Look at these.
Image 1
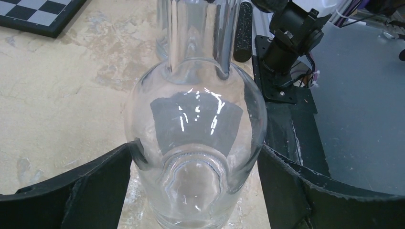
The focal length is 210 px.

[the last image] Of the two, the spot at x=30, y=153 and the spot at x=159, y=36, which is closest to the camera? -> The spot at x=30, y=153
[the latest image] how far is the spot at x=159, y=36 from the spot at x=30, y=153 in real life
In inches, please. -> ~12.2 inches
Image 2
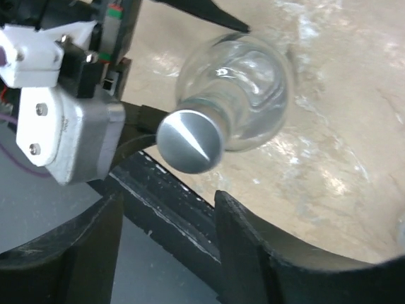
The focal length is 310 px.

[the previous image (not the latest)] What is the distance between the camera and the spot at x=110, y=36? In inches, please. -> ~16.2 inches
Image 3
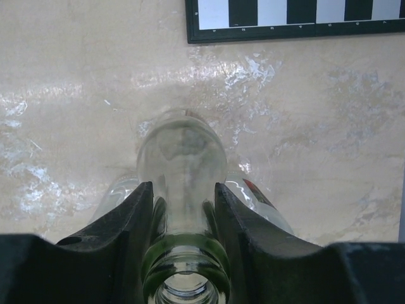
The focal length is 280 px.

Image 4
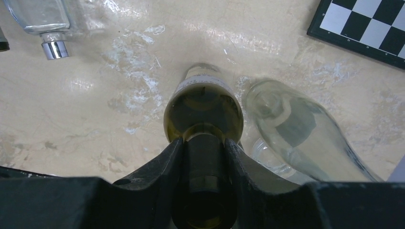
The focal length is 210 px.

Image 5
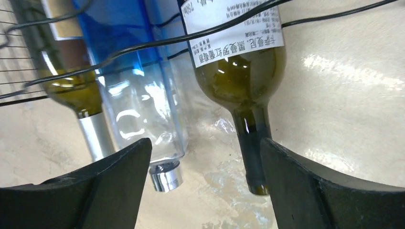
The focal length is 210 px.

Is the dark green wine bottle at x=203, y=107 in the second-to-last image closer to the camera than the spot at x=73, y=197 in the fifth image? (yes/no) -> No
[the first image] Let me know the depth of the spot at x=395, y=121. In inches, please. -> ~17.4 inches
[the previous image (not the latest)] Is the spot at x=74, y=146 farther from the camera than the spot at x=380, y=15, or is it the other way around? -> The spot at x=74, y=146
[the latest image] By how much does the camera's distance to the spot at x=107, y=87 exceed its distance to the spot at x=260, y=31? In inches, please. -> ~1.9 inches
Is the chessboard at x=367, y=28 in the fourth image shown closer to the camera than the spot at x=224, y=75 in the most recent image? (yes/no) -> No
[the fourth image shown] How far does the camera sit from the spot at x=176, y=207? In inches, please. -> ~3.7 inches
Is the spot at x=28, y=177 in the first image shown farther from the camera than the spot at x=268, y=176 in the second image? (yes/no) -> No
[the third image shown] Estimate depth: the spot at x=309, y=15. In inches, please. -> ~13.6 inches
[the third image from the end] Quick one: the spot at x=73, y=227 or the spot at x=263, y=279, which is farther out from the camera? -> The spot at x=73, y=227
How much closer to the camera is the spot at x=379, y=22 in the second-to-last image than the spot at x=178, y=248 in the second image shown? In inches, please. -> 5.9 inches
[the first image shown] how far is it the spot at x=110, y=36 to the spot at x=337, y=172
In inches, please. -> ~19.3 inches
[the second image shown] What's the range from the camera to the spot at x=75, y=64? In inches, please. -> ~4.5 inches
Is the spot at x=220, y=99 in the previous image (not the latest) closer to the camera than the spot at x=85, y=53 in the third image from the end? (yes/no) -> Yes
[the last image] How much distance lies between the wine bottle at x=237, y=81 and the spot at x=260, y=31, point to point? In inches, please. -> ~1.4 inches
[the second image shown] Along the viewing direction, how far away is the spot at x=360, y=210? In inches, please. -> ~15.0 inches
